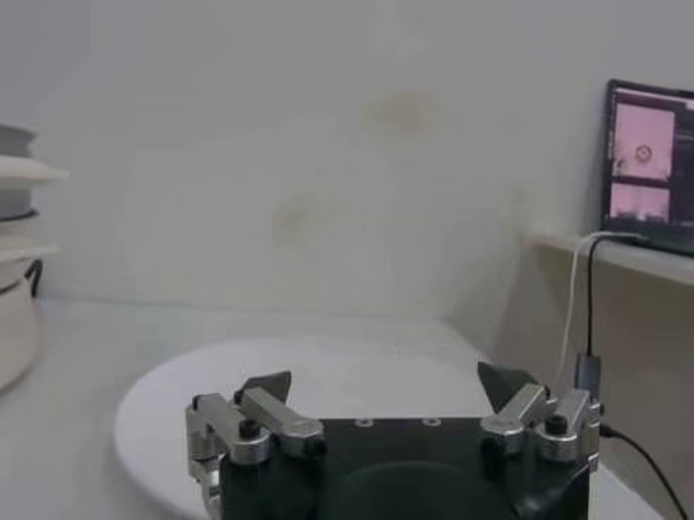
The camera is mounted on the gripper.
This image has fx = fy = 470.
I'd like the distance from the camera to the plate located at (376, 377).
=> It's about 46.9 centimetres away.
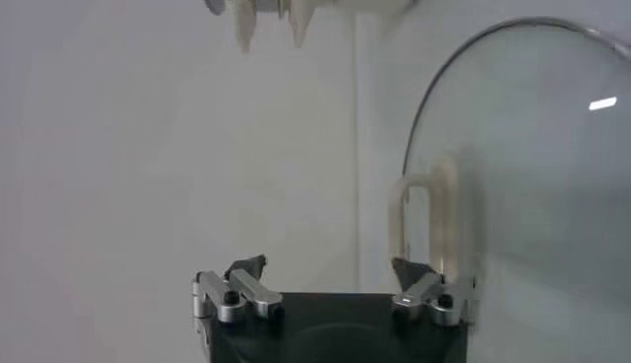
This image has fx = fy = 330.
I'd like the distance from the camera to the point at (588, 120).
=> It's about 16.4 centimetres away.
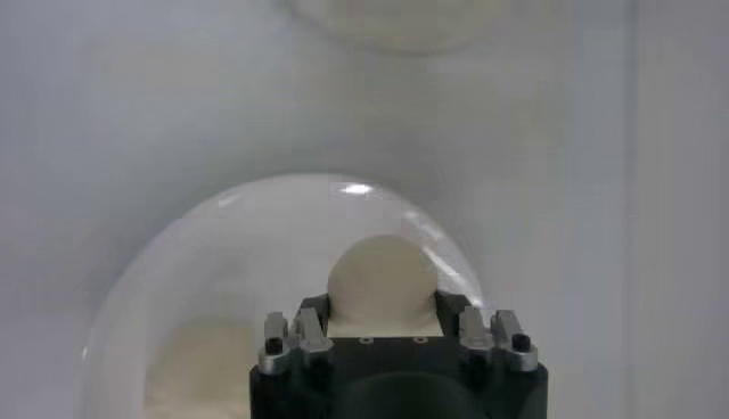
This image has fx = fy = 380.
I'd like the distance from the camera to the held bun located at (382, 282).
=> It's about 22.8 centimetres away.
